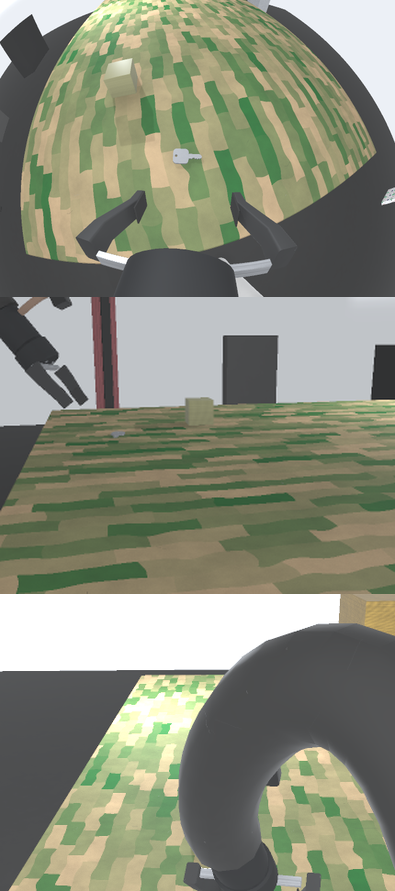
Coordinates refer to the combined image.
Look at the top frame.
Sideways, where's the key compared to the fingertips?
1.2 centimetres left
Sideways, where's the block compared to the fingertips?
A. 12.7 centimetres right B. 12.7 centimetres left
B
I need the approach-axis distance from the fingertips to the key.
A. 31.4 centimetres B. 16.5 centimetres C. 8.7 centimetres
C
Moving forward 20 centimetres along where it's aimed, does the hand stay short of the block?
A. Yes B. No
B
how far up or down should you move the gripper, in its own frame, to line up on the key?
2.0 centimetres up
